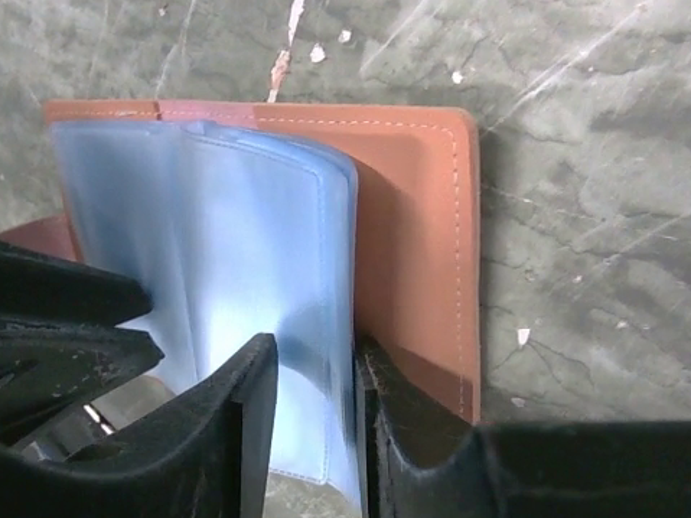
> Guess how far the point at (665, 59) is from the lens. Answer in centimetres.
approx. 9.9 cm
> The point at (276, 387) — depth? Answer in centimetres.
approx. 15.4 cm
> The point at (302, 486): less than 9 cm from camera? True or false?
false
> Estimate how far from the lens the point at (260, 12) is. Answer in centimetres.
approx. 14.1 cm
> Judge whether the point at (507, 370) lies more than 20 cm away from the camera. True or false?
false
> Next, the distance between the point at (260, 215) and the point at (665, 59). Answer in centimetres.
approx. 9.0 cm
